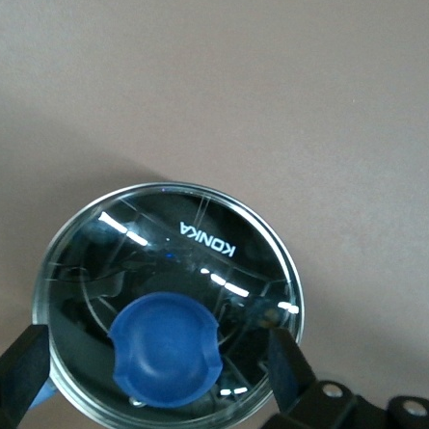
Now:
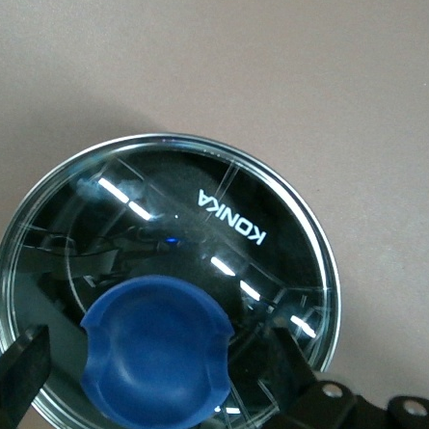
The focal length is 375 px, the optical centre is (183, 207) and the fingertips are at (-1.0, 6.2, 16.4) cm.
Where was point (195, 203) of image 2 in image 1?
[179, 232]
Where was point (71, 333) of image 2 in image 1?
[95, 347]
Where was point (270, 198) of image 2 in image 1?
[236, 220]
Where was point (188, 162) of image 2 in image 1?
[171, 202]
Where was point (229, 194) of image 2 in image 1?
[205, 221]
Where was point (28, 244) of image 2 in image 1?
[52, 278]
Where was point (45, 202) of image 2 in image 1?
[67, 248]
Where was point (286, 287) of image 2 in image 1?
[270, 281]
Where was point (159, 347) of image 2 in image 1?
[168, 344]
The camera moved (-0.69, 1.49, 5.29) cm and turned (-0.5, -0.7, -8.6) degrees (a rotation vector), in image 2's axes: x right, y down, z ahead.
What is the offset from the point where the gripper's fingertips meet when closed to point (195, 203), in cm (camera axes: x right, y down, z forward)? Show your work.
Same point in image 1: (179, 232)
Lens distortion: small
Corrected for the turn = (179, 232) rotated by (0.5, 0.7, 8.6) degrees = (180, 228)
Disparity in y = 228 - 203 = 25 px
Pixels from centre = 228 - 207 = 21 px
Depth = (focal length * move down - pixels from centre * move ahead) / disparity = (375 * 1.49 - 21 * 5.29) / 25 = (558.75 - 111.09) / 25 = 447.66 / 25 = 17.9 cm
Right of the camera = (x - centre x) * depth / focal length = (195 - 183) * 17.9 / 375 = 0.6 cm
Down from the camera = (y - centre y) * depth / focal length = (203 - 207) * 17.9 / 375 = -0.2 cm
From the fingertips = (right, down, depth) - fingertips = (0.6, -0.2, 17.9) - (-1.0, 6.2, 16.4) = (1.6, -6.4, 1.5) cm
Would closing now pinch that exact spot? no
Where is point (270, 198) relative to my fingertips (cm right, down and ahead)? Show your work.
Same point in image 1: (236, 220)
Lens distortion: small
Corrected for the turn = (236, 220) rotated by (0.5, 0.7, 8.6) degrees = (238, 225)
Disparity in x = 238 - 270 = -32 px
Pixels from centre = 238 - 183 = 55 px
Depth = (focal length * move right - pixels from centre * move ahead) / disparity = (375 * (-0.69) - 55 * 5.29) / (-32) = (-258.75 - 290.95) / (-32) = -549.7 / (-32) = 17.2 cm
Right of the camera = (x - centre x) * depth / focal length = (270 - 183) * 17.2 / 375 = 4.0 cm
Down from the camera = (y - centre y) * depth / focal length = (198 - 207) * 17.2 / 375 = -0.4 cm
From the fingertips = (right, down, depth) - fingertips = (4.0, -0.4, 17.2) - (-1.0, 6.2, 16.4) = (5.0, -6.6, 0.8) cm
Would closing now pinch that exact spot? no
